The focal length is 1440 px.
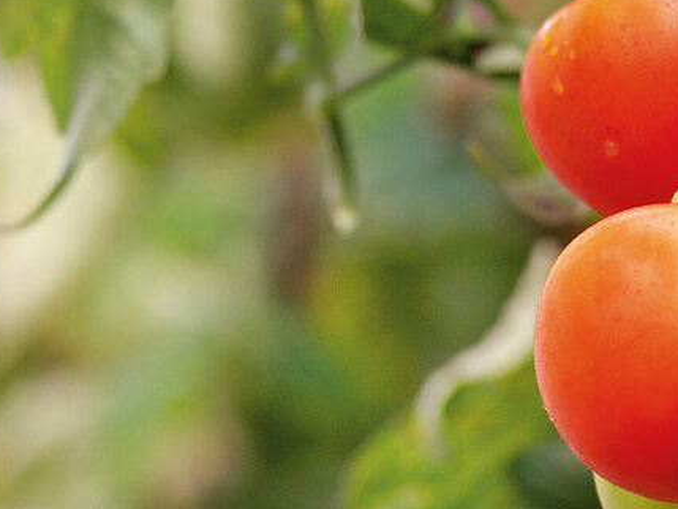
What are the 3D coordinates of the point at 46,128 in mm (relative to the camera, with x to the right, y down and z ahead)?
(-208, -90, 1035)

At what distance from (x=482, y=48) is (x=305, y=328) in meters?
0.70

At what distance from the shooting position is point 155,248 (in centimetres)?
113

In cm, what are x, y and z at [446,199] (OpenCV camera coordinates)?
(7, -4, 96)

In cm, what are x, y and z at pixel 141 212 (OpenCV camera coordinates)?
(-15, -3, 113)

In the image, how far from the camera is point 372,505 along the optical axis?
0.54 metres

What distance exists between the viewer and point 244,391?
106cm

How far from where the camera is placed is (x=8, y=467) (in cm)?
111

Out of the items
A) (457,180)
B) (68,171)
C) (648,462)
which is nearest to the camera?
(648,462)

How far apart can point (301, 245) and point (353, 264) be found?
14 cm

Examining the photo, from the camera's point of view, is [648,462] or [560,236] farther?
[560,236]

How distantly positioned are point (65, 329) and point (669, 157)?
3.09 ft

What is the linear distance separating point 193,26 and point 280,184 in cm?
20

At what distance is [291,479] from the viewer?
1074 millimetres

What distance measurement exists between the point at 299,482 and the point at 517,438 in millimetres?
587

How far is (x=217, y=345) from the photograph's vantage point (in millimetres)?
1027

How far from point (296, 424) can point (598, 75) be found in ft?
2.80

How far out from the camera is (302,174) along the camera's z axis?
3.73 feet

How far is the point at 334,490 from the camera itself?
1032 millimetres

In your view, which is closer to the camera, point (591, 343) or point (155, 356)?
point (591, 343)

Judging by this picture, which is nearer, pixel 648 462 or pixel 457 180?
pixel 648 462

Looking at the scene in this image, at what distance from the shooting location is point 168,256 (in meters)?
1.13

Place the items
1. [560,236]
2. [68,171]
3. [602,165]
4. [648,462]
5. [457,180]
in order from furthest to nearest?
[457,180], [560,236], [68,171], [602,165], [648,462]
